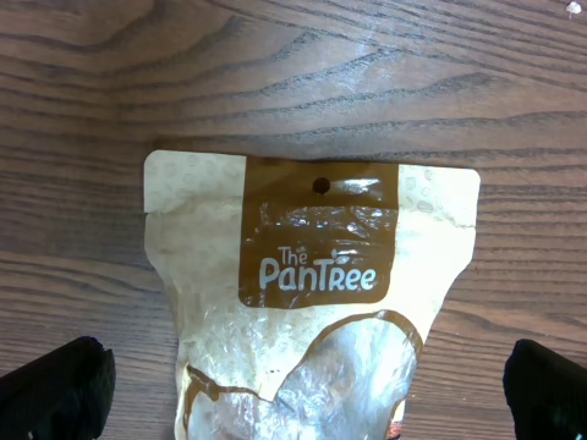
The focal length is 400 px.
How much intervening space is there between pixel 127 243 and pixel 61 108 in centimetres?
6.7

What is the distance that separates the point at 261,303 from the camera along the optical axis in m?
0.17

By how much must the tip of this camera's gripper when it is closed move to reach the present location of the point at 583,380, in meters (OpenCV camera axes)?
(0.053, -0.004, -0.024)

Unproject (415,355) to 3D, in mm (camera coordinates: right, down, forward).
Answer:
(64, 71, 208)

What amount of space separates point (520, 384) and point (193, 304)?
0.429 feet

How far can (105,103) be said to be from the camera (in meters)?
0.17

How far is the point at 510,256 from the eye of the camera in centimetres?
21.7

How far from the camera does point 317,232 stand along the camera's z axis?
173mm

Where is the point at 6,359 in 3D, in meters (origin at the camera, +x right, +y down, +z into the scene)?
(-0.153, 0.074, 0.210)

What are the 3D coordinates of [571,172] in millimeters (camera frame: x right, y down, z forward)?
(145, -25, 204)

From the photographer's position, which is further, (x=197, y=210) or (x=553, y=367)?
(x=197, y=210)

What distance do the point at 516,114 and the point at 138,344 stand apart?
0.743 feet

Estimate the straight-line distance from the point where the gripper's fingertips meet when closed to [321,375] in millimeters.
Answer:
106

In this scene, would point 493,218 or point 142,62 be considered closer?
point 142,62

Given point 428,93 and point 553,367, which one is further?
point 428,93

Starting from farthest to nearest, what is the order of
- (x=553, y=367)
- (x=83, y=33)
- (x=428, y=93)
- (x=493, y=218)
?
(x=493, y=218)
(x=428, y=93)
(x=83, y=33)
(x=553, y=367)

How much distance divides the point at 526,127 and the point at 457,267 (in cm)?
7.6

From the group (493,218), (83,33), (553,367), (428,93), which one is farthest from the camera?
(493,218)

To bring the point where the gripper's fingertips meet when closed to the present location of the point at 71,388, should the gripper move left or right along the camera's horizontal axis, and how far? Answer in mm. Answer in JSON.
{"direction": "left", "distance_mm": 45}

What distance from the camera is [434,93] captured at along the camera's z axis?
0.18 metres

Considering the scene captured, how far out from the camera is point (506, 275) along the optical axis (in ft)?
0.73

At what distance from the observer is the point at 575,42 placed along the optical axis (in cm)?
18.1

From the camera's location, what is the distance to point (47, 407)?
74mm

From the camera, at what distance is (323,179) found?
0.18 meters

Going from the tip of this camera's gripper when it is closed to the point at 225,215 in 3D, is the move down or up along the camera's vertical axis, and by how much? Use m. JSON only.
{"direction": "up", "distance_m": 0.036}

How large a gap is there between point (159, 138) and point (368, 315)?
128 mm

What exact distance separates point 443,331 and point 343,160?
4.75 inches
